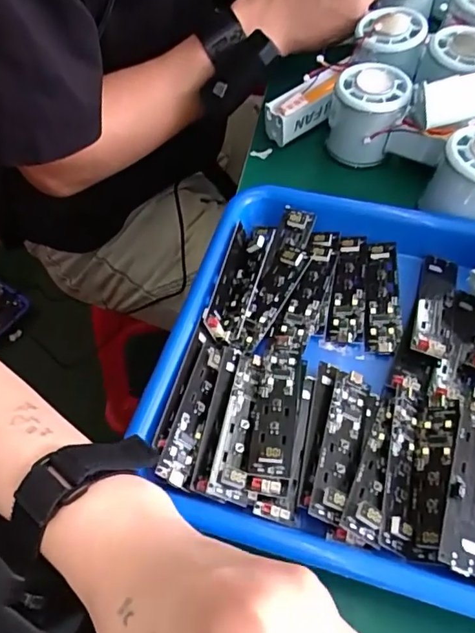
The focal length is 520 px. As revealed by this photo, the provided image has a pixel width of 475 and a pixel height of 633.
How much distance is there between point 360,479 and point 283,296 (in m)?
0.129

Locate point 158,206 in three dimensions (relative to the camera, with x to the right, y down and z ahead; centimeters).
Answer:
(-9.4, -12.9, 61.3)

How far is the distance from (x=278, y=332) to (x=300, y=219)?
90mm

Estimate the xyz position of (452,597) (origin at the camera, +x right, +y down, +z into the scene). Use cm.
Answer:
(9.8, 12.8, 23.3)

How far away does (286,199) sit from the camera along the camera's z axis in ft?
1.286

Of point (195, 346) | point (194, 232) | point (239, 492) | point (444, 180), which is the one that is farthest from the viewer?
point (194, 232)

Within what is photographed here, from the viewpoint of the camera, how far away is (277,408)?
0.981 feet

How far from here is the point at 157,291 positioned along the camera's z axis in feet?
2.057

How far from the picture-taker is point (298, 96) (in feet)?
1.495

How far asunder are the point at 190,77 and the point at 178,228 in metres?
0.172

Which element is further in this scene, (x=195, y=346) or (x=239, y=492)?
(x=195, y=346)

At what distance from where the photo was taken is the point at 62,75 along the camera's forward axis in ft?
1.336

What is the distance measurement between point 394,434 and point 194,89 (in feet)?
1.133

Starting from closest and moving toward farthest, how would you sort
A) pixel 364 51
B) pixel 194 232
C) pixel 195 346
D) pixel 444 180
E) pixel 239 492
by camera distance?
pixel 239 492, pixel 195 346, pixel 444 180, pixel 364 51, pixel 194 232

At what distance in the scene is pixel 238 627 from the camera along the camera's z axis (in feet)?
0.482

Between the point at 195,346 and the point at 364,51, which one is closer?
the point at 195,346

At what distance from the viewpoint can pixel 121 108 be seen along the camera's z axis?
0.482m

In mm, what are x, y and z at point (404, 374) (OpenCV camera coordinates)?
(101, 36, 321)

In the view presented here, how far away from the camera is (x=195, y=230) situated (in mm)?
637

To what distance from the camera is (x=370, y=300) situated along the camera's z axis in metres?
0.358

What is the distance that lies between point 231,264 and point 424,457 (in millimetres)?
176

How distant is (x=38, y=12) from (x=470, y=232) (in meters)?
0.339

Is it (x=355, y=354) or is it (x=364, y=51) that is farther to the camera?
(x=364, y=51)
